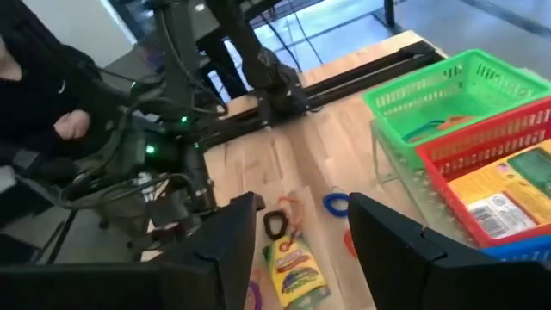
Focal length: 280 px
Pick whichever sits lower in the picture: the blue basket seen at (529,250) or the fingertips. The blue basket seen at (529,250).
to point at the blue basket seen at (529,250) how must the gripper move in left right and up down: Right 161 mm, then down 74 mm.
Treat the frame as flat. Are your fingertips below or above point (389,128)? Below.
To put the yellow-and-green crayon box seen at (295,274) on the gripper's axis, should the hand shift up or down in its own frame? Down.
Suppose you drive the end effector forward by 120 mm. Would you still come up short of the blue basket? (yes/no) No.
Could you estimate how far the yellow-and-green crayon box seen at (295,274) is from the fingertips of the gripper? Approximately 346 mm.
